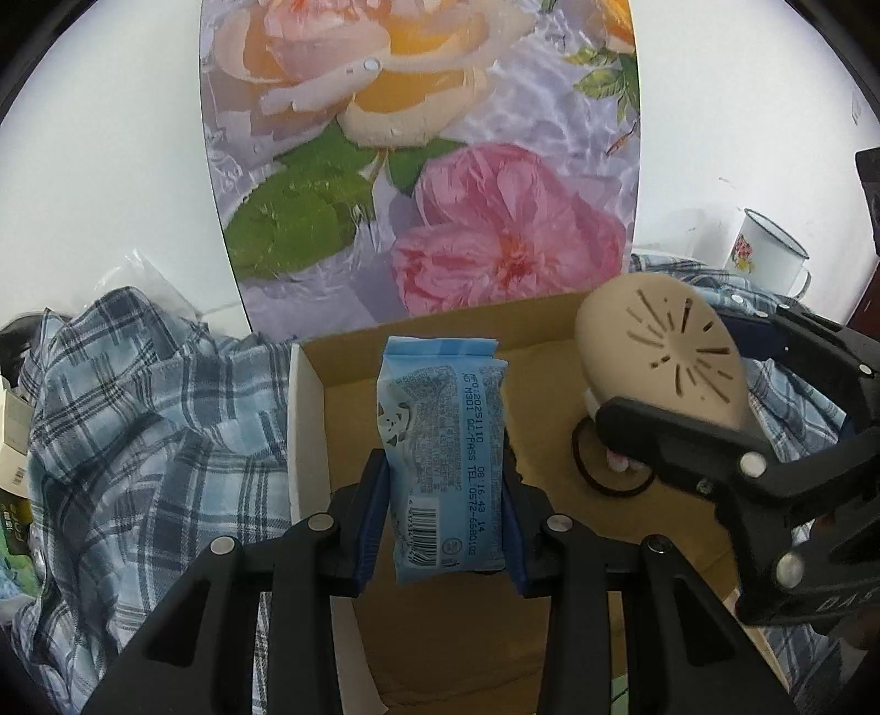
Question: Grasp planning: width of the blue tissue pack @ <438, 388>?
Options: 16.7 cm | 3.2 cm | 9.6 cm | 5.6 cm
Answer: 3.2 cm

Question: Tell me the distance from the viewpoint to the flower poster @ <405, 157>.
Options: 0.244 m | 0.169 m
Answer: 0.169 m

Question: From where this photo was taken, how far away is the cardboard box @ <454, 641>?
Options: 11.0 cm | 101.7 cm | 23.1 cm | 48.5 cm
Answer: 11.0 cm

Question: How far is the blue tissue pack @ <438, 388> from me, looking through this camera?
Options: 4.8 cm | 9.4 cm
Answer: 9.4 cm

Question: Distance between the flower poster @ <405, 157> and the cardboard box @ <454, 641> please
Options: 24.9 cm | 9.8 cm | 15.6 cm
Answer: 24.9 cm

